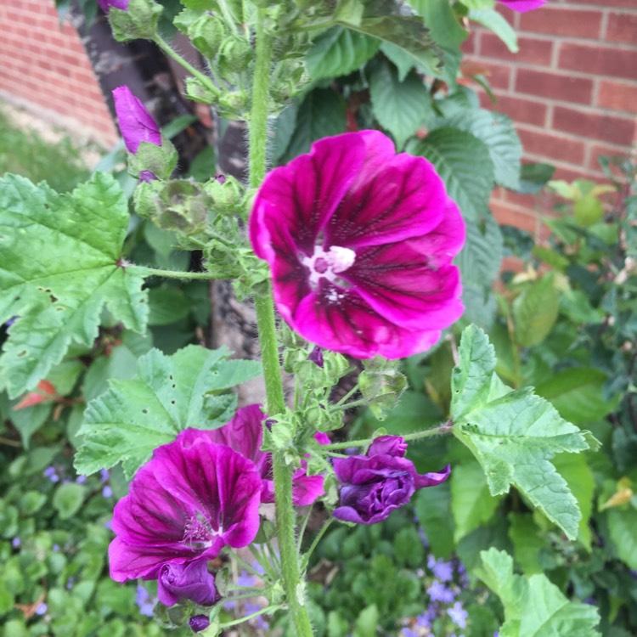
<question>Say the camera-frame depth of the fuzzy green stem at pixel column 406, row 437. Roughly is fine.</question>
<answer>Roughly 29 cm.</answer>
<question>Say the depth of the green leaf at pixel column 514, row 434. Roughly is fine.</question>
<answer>Roughly 29 cm.</answer>
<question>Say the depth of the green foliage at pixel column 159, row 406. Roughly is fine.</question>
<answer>Roughly 34 cm.</answer>
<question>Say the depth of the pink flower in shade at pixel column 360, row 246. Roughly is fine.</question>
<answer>Roughly 27 cm.</answer>
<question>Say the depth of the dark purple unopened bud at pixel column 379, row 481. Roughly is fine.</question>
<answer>Roughly 28 cm.</answer>
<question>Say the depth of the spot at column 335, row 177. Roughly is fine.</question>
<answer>Roughly 25 cm.</answer>
